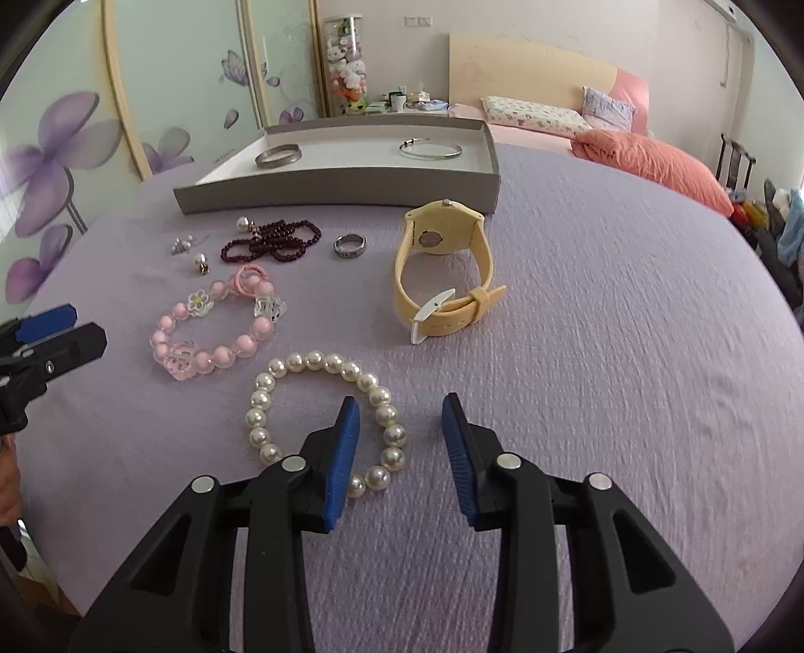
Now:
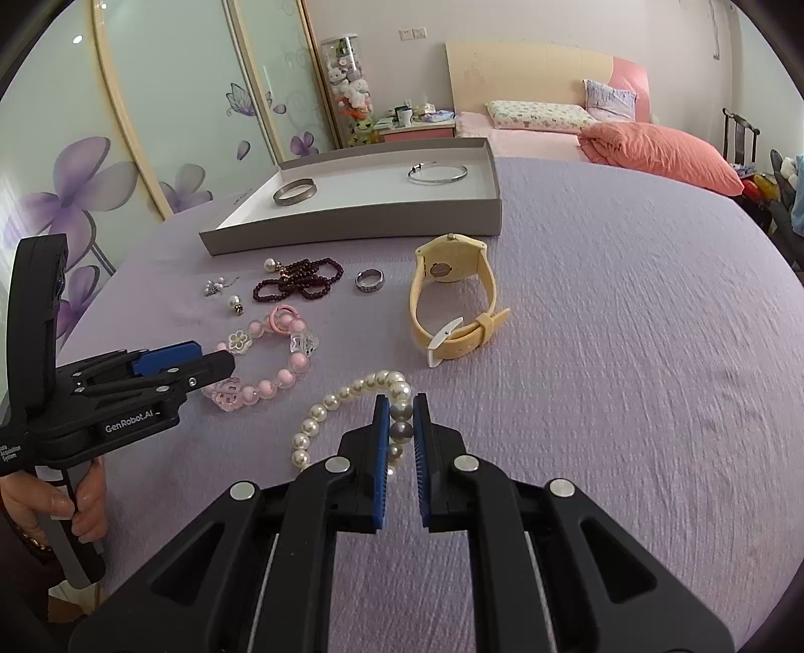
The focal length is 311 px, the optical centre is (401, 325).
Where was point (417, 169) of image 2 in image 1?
[410, 143]
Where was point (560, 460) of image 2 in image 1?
[558, 458]
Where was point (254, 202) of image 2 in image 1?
[234, 163]
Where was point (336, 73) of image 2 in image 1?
[335, 52]
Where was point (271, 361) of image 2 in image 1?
[232, 326]
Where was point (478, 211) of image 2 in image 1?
[473, 185]
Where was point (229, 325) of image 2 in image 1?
[191, 284]
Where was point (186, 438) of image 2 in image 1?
[133, 410]
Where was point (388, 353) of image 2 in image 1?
[365, 324]
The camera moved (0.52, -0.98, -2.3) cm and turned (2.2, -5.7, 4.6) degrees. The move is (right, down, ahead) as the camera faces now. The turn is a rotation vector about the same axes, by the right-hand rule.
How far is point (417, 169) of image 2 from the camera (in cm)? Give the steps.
Same point in image 1: (410, 143)
Lens distortion: too large to triangulate
Depth by eye ≈ 36.3 cm
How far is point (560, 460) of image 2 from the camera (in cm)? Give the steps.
Same point in image 1: (558, 458)
Lens distortion: too large to triangulate
Depth by eye ≈ 12.3 cm
